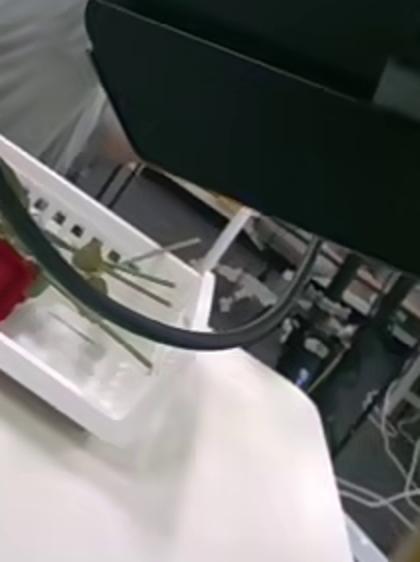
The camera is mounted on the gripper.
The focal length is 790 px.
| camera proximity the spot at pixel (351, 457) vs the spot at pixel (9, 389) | the spot at pixel (9, 389) |
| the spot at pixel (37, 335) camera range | 30.3 inches |
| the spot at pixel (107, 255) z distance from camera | 34.5 inches |
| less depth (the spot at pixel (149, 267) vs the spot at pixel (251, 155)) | the spot at pixel (251, 155) |
